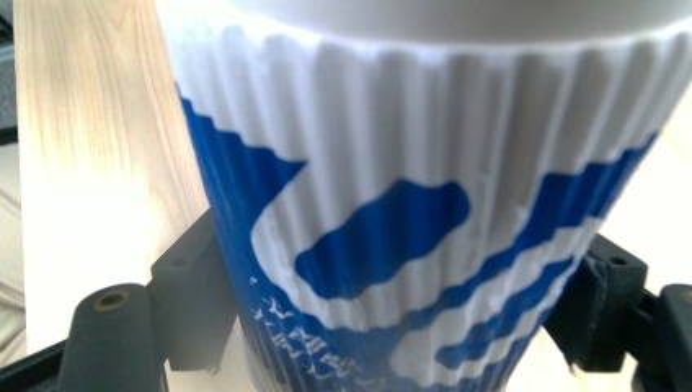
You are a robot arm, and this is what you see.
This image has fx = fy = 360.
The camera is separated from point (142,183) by 21.2cm.
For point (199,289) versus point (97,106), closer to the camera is point (199,289).
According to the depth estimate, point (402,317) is 5.6cm from the camera.
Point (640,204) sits 22.4cm from the camera.
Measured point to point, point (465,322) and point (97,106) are 26.7cm apart.
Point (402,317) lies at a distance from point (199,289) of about 3.7cm.
